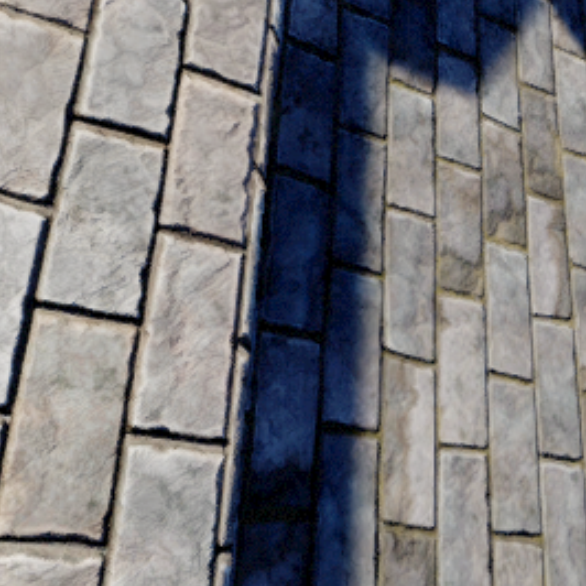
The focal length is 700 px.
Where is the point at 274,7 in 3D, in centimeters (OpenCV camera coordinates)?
(-5, -70, 165)

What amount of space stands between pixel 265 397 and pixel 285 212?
715 millimetres

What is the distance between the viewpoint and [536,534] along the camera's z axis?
3139 mm

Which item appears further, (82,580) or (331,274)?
(331,274)

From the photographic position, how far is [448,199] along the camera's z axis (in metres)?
3.29

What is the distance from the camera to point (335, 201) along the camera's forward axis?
2.94m

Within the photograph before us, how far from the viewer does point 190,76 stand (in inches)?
58.6

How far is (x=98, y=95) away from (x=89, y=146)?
0.38 feet

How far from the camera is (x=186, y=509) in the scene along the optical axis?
1.32 m

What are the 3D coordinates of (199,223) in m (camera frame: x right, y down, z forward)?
(-0.20, -0.15, 1.44)

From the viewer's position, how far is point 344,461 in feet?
8.93

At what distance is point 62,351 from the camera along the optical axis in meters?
1.25

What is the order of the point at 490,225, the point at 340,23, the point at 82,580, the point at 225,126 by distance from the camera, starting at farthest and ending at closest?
the point at 490,225
the point at 340,23
the point at 225,126
the point at 82,580

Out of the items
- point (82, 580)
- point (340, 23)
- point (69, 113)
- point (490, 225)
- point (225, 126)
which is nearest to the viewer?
point (82, 580)

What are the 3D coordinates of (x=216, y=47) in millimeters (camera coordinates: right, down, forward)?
(-176, -563, 1539)

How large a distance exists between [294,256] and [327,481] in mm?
830

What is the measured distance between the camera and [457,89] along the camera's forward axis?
3457 millimetres

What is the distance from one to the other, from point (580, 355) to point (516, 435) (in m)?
0.62

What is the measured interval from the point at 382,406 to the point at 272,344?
0.54 meters

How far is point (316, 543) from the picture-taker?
262 centimetres

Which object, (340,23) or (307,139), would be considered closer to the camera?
(307,139)

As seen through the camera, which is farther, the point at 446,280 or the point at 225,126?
the point at 446,280

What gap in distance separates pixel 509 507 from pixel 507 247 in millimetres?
1134
